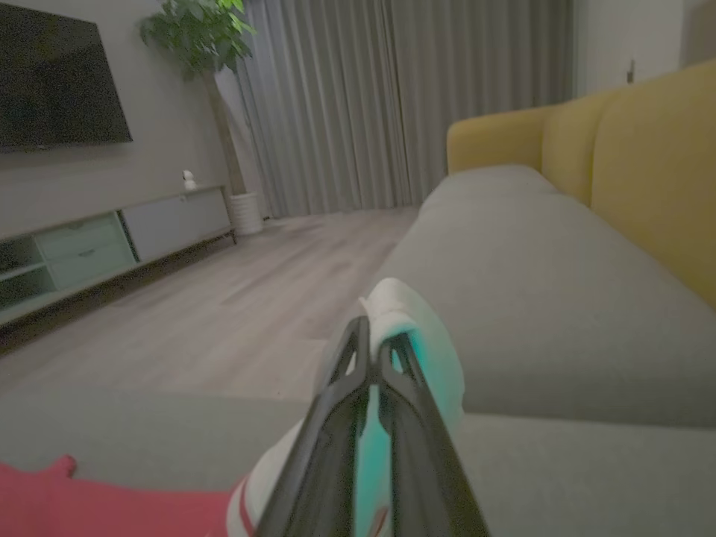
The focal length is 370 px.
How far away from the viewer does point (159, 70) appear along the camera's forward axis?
2810 millimetres

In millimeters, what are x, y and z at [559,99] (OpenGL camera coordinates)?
(1567, 1316, -2897)

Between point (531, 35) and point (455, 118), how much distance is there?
30.63 inches

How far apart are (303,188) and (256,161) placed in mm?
543

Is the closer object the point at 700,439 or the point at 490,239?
the point at 700,439

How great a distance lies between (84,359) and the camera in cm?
141.4

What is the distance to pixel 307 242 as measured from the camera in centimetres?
269.7

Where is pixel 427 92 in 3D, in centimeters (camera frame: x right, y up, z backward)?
(58.3, 146.5, -316.5)

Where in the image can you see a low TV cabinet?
(57, 253)

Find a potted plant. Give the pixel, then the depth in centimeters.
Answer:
(198,29), 274.1 centimeters

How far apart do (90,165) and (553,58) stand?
10.766ft

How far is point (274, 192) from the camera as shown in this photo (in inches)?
153.28

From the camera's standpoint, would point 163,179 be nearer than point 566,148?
No

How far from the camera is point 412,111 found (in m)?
3.251

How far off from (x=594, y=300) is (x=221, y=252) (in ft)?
8.931

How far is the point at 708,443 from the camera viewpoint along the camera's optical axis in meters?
0.248

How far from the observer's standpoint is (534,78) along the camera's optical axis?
2905 millimetres

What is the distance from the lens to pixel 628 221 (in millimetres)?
888

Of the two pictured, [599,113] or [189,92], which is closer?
[599,113]
